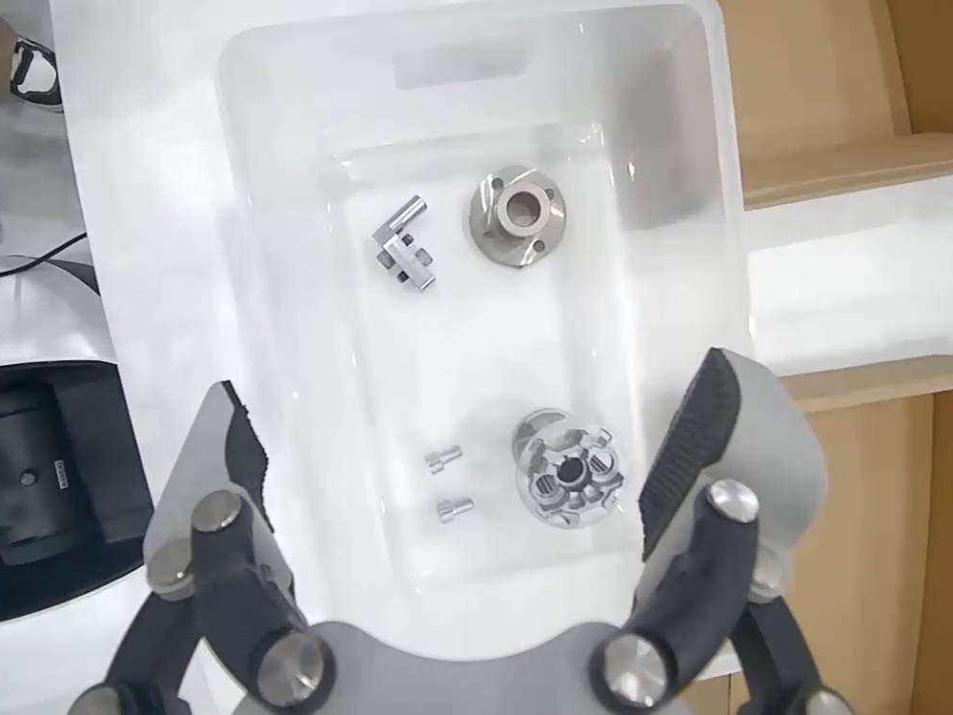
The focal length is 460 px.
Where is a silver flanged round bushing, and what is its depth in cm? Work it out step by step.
Position in the image: (517, 211)
Endpoints: (517, 166), (517, 267)
Size in pixels = 267 − 166 = 101 px
True size ≈ 5.9 cm
Depth = focal length × true size ÷ size in pixels = 460 × 5.9 ÷ 101 = 26.9 cm
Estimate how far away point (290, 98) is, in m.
0.207
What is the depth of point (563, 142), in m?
0.273
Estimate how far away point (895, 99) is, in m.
0.288
